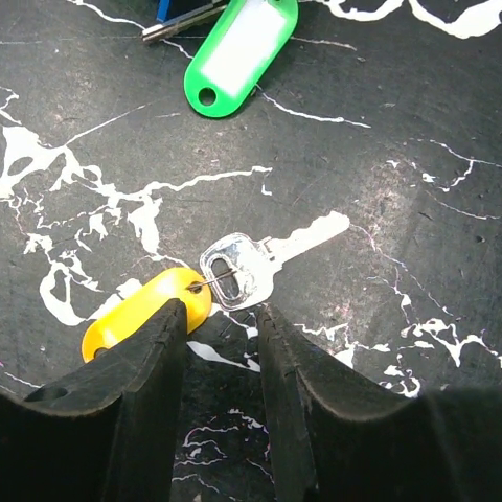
Which of the silver key at column 253, row 258 or the yellow-headed metal key at column 173, row 284 does not have the other one to its left, from the camera's view?

The yellow-headed metal key

If a laser pointer's dot moved from the silver key at column 253, row 258 to the yellow-headed metal key at column 173, row 284 on a screen displaying this picture, would it travel right or left?

Left

